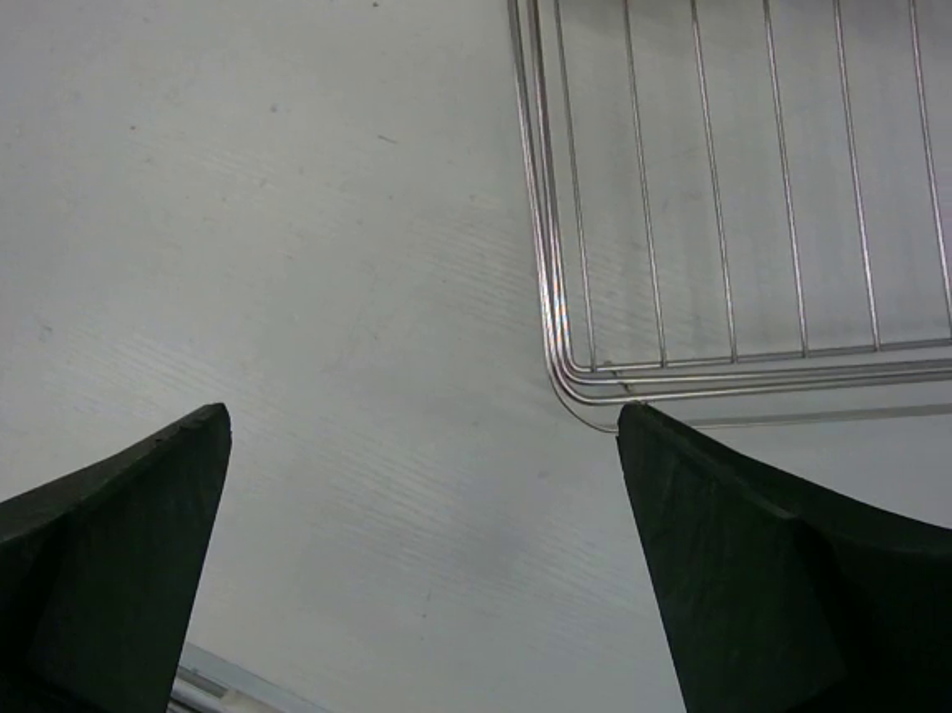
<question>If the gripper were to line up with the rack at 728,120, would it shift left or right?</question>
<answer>Right</answer>
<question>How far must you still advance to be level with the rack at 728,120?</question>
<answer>About 18.7 centimeters</answer>
